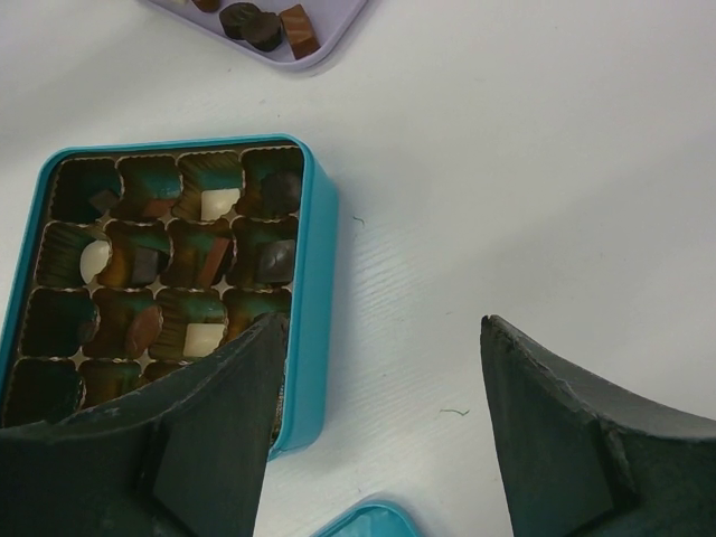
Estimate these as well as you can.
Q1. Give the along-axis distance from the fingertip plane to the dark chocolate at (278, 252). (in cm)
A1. Around 10.9 centimetres.

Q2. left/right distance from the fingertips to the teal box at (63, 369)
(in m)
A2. Left: 0.192 metres.

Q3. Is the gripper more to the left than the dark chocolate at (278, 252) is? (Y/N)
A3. N.

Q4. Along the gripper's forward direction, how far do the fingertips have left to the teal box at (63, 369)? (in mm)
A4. Around 54 millimetres.

